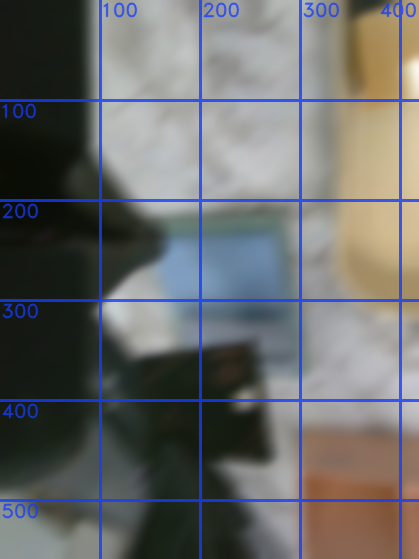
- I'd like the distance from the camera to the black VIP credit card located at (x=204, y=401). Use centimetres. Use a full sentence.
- The depth at the black VIP credit card located at (x=204, y=401) is 19.5 cm.
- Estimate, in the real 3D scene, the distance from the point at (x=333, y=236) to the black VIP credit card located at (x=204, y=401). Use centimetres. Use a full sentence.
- The segment joining the point at (x=333, y=236) and the black VIP credit card located at (x=204, y=401) has a length of 12.6 cm.
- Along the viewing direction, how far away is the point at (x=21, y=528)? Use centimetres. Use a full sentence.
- The range from the camera to the point at (x=21, y=528) is 218.2 cm.
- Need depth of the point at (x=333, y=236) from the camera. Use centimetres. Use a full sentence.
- The point at (x=333, y=236) appears at a camera distance of 23.5 cm.
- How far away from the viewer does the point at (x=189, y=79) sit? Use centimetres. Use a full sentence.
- Seen from the camera, the point at (x=189, y=79) lies at a depth of 19.9 cm.
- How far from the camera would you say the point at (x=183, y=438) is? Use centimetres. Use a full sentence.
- Measured from the camera, the point at (x=183, y=438) is 20.0 cm away.
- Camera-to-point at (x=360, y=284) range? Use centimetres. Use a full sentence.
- The z-distance from the camera to the point at (x=360, y=284) is 20.8 cm.
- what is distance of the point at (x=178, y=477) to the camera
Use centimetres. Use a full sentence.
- The camera is separated from the point at (x=178, y=477) by 19.5 cm.
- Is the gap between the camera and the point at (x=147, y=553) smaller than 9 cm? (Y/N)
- N
